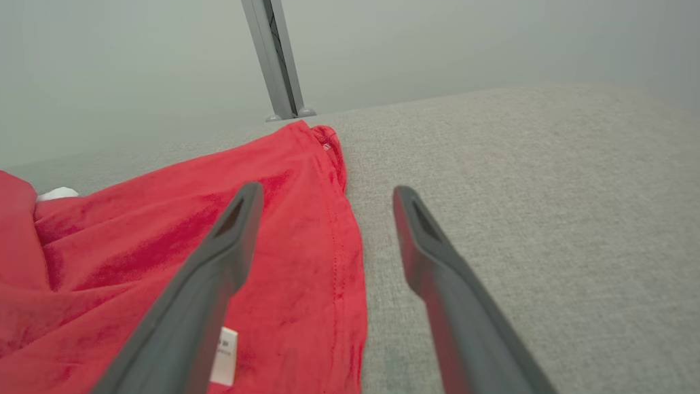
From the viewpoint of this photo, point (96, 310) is 16.1 centimetres away.
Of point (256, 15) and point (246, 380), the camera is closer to point (246, 380).
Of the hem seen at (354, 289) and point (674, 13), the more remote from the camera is point (674, 13).
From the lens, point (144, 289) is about 16.8 centimetres away.
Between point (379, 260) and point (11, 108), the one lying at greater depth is point (11, 108).
